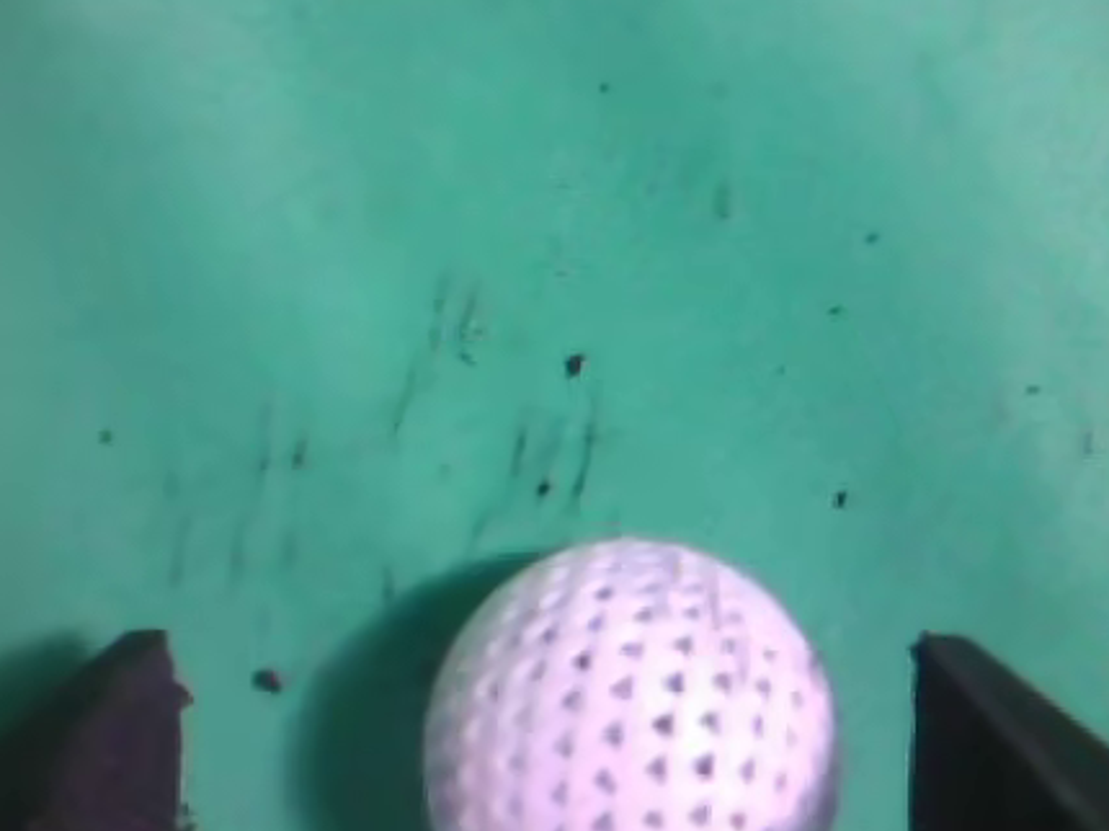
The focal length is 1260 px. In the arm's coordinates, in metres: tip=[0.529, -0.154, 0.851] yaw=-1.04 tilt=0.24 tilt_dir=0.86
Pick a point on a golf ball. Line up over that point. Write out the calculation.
Golf ball: at (630, 760)
Going straight down, the gripper lands at: (535, 602)
Gap right in the image ≈ 0.009 m
Gap up in the image ≈ -0.010 m
Image right, in the arm's axes = (cos(yaw), sin(yaw)) = (cos(-1.04), sin(-1.04)) = (0.506, -0.862)
Image up, in the arm's axes = (-sin(yaw), cos(yaw)) = (0.862, 0.506)
Move = gap right * image right + gap up * image up = 0.009 * (0.506, -0.862) + (-0.010) * (0.862, 0.506) = (-0.004, -0.013) m
Goal = tip + move = (0.529, -0.154) + (-0.004, -0.013) = (0.525, -0.167) m
Length of the move = sqrt((-0.004)^2 + (-0.013)^2) = 0.014 m
Lined up before moving (within 0.02 m)? 0.014 < 0.02, so yes
